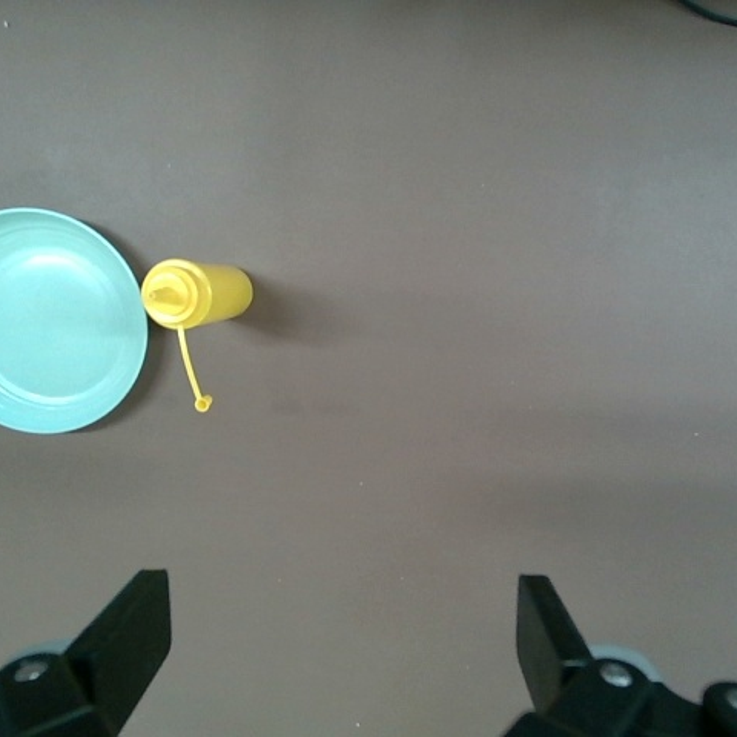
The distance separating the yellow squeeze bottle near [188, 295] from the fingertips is 280 mm.
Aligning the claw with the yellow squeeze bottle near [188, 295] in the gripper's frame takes 119 mm left and 83 mm up.
